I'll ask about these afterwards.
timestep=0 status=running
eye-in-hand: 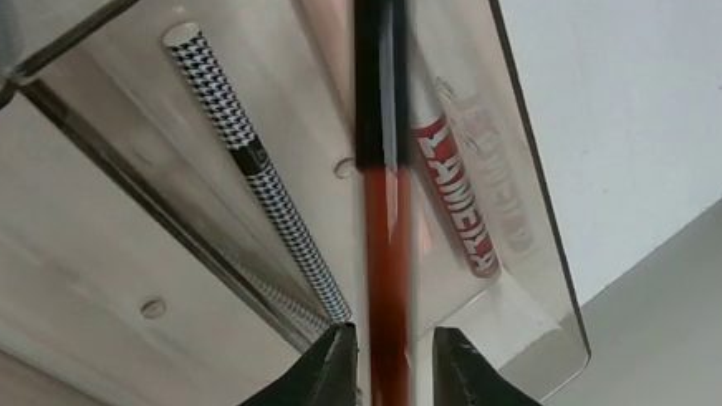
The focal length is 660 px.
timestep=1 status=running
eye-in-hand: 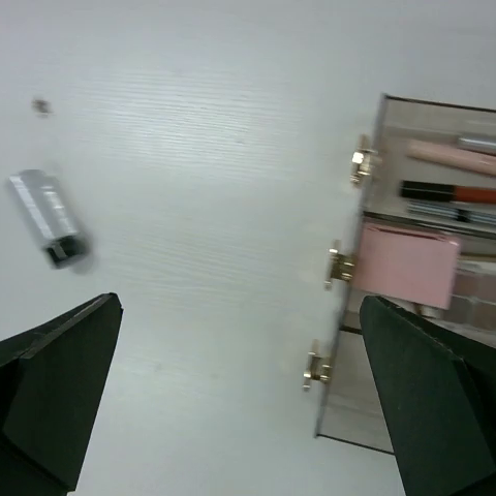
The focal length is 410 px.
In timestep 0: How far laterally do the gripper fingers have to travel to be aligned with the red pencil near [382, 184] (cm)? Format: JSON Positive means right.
{"right_cm": -0.2}
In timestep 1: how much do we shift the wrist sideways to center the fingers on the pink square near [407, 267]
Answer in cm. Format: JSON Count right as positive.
{"right_cm": 12.2}
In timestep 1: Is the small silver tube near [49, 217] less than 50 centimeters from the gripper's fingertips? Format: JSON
{"answer": true}
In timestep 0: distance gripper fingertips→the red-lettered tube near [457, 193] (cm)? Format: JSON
{"answer_cm": 9.3}
